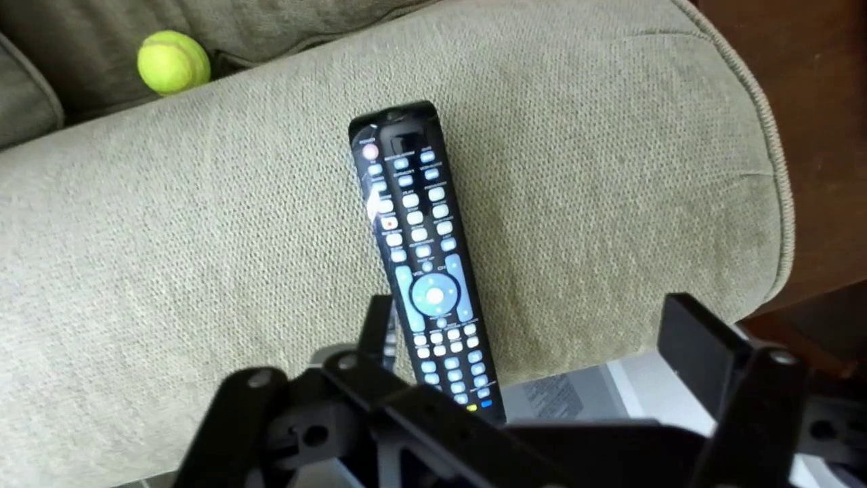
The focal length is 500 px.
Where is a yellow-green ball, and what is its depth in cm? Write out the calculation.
Position in the image: (173, 56)
Endpoints: (139, 72), (204, 50)
Apparent size = √((204 − 139)² + (72 − 50)²) = 69 px
Actual size ≈ 5.8 cm
Depth = focal length × actual size / apparent size = 500 × 5.8 / 69 = 42.0 cm
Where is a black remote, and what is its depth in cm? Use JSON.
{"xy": [395, 134], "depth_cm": 24.3}
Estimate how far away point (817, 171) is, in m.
0.42
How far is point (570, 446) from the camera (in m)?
0.09
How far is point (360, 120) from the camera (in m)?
0.25
